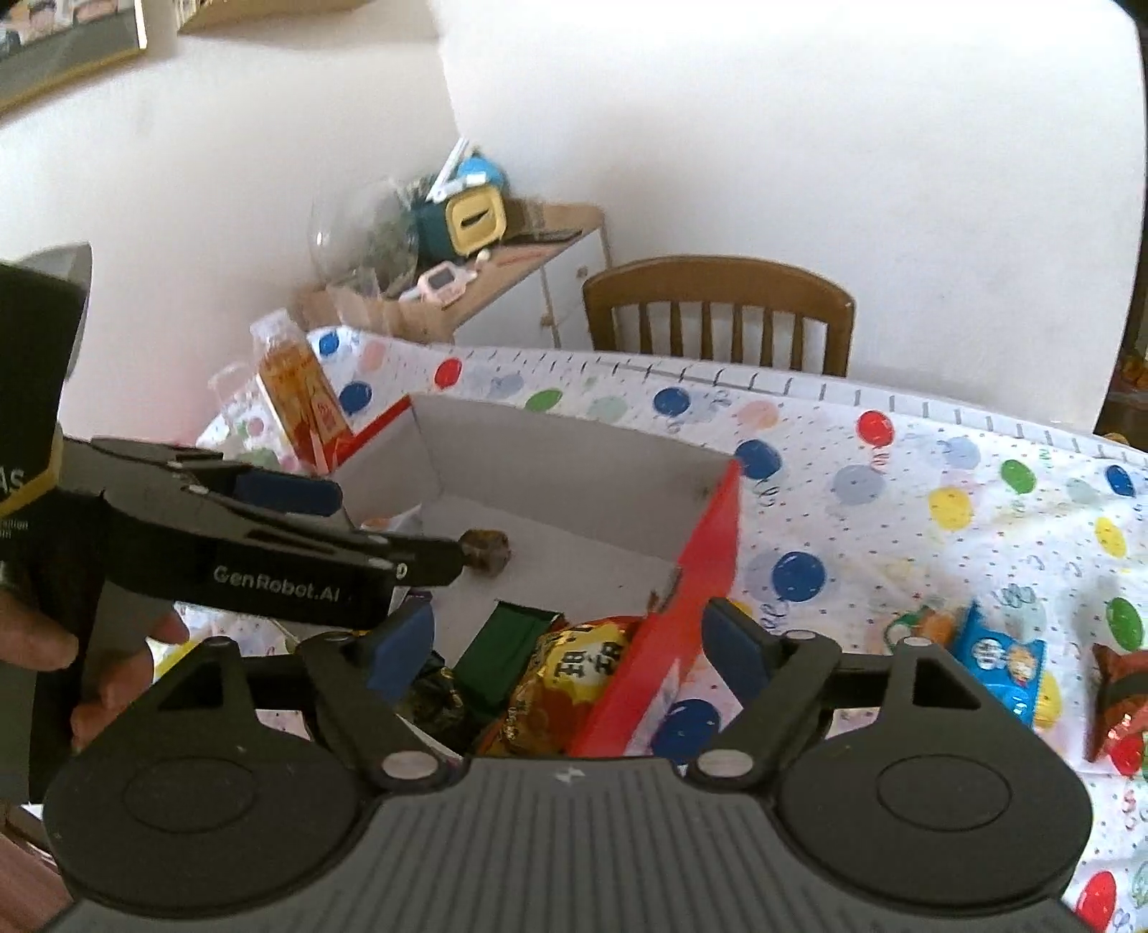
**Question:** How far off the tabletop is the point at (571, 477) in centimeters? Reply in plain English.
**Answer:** Its height is 5.5cm.

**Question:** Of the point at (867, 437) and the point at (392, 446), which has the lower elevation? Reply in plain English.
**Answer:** It's the point at (867, 437).

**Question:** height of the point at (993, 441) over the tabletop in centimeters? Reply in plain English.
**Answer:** Its height is 0.0cm.

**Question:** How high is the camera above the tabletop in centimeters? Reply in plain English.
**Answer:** It's 29.8cm up.

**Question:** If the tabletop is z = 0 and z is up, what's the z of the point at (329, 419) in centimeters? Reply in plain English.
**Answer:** Its height is 5.1cm.

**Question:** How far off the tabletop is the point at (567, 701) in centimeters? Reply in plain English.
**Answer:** Its height is 6.3cm.

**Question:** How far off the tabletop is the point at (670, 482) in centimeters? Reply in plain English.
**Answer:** Its height is 7.4cm.

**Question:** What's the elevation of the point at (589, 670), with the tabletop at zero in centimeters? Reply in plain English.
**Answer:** Its height is 6.9cm.

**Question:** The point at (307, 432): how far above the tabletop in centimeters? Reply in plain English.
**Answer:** It's 5.2cm up.

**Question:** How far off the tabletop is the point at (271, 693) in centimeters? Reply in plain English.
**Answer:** It's 22.8cm up.

